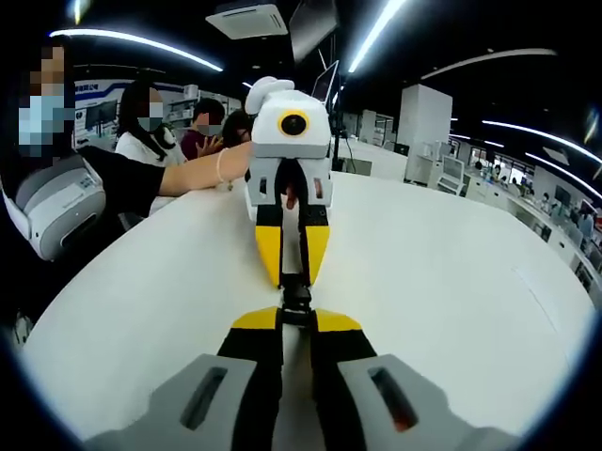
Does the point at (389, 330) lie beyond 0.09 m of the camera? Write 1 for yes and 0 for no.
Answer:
1
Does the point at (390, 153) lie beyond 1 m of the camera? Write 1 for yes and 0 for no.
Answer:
1
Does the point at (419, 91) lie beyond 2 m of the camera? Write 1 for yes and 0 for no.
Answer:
1
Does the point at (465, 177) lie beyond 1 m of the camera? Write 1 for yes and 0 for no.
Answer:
1
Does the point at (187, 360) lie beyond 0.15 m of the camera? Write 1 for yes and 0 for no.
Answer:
0
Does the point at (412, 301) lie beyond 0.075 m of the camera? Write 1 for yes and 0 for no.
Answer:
1
